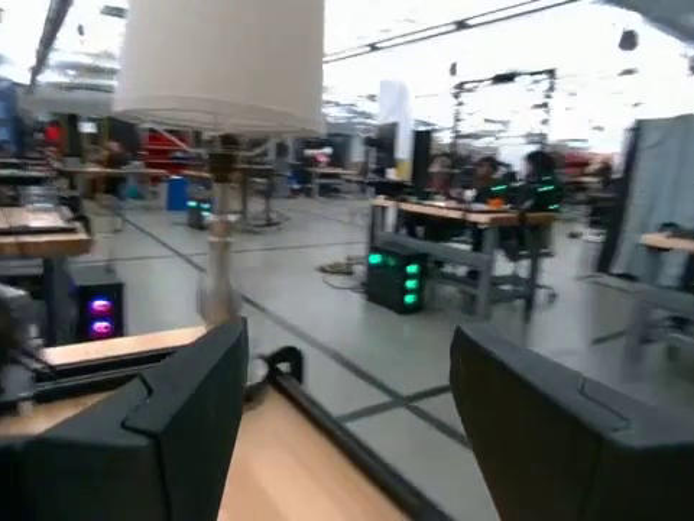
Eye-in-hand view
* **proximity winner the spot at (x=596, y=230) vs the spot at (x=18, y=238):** the spot at (x=18, y=238)
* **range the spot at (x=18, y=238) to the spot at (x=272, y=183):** 17.8 ft
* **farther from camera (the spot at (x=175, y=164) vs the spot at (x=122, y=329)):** the spot at (x=175, y=164)
